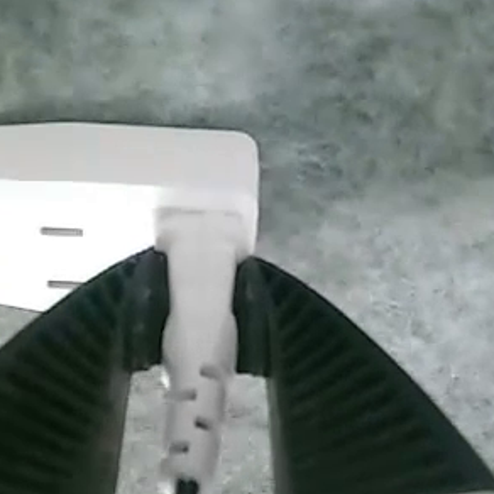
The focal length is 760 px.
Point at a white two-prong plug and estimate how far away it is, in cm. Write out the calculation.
Location: (198, 264)
Opposite edges: (163, 347), (234, 347)
Span in pixels = 234 - 163 = 71 px
Physical span ~ 1.1 cm
Distance from the camera = focal length * physical span / span in pixels = 760 * 1.1 / 71 = 11.8 cm
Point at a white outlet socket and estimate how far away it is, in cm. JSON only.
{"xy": [97, 202], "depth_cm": 12.5}
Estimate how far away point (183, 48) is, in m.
0.124
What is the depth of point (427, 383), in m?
0.167
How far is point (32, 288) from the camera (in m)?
0.139
